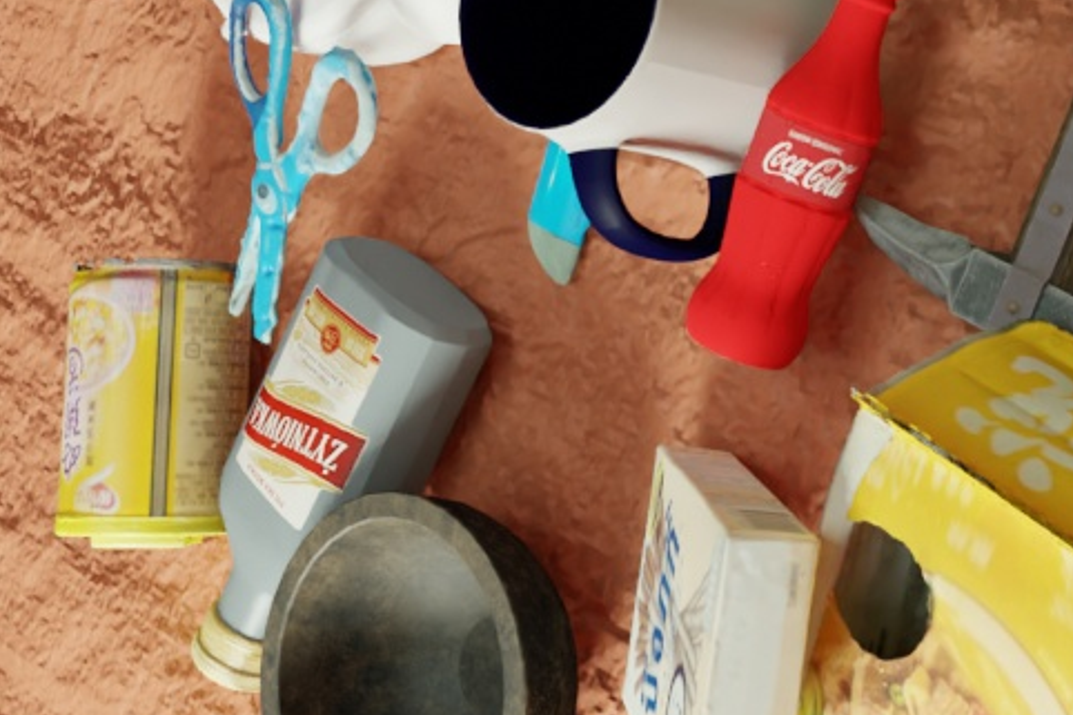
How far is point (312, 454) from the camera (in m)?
0.701
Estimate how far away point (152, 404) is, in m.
0.733
